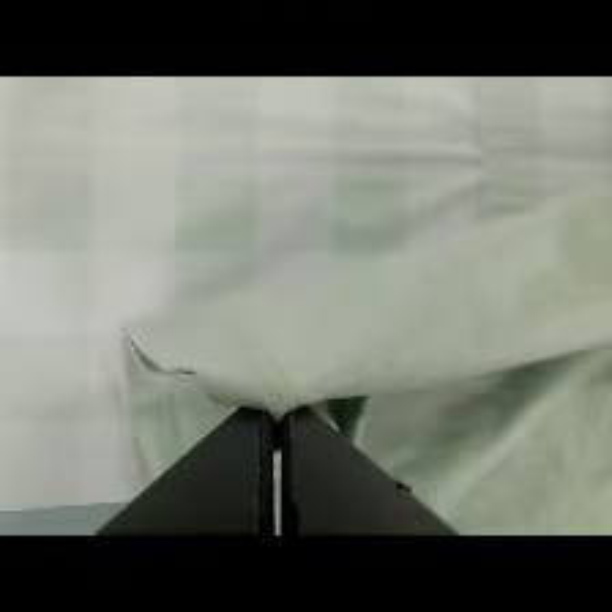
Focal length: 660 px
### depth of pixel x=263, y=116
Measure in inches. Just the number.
13.0

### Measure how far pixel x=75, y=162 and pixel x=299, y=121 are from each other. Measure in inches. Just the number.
4.4

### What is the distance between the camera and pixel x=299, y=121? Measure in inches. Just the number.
13.1

